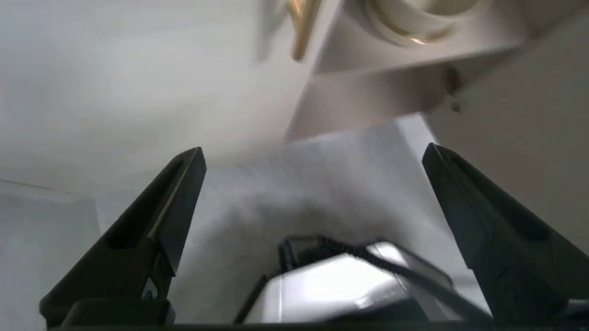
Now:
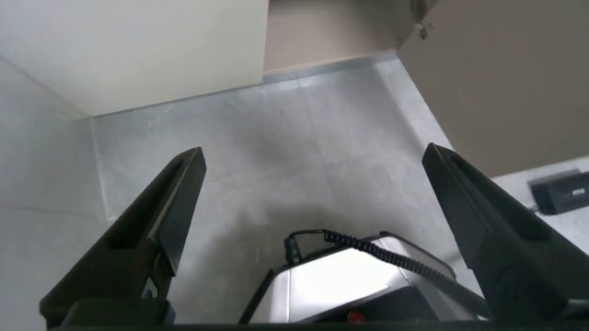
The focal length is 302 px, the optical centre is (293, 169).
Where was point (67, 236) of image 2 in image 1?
[53, 237]
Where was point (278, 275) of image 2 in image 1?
[270, 280]
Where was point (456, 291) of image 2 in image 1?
[454, 300]
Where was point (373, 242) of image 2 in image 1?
[368, 247]
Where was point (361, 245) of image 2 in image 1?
[356, 250]
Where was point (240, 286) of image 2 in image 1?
[233, 288]
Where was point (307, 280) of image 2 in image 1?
[301, 285]
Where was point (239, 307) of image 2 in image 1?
[231, 310]
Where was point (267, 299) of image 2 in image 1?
[259, 306]
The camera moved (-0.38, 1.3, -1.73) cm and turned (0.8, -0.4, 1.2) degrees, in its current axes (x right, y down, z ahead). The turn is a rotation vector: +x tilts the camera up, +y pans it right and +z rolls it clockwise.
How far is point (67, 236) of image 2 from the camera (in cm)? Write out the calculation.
Same point in image 1: (53, 237)
Lens distortion: small
With the camera's turn undone = (53, 237) rotated by (-0.8, 0.4, -1.2) degrees = (57, 246)
Shift in x = 57 - 67 = -10 px
Pixels from centre = 57 - 293 = -236 px
Depth = (focal length * move right - pixels from centre * move ahead) / shift = (302 * (-0.38) - (-236) * (-1.73)) / (-10) = (-114.76 - 408.28) / (-10) = -523.04 / (-10) = 52.3 cm
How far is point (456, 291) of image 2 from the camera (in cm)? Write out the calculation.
Same point in image 1: (454, 300)
Lens distortion: small
With the camera's turn undone = (454, 300) rotated by (-0.8, 0.4, -1.2) degrees = (461, 302)
Shift in y = 302 - 291 = 11 px
Pixels from centre = 302 - 169 = 133 px
Depth = (focal length * move down - pixels from centre * move ahead) / shift = (302 * 1.3 - 133 * (-1.73)) / 11 = (392.6 - (-230.09)) / 11 = 622.69 / 11 = 56.6 cm
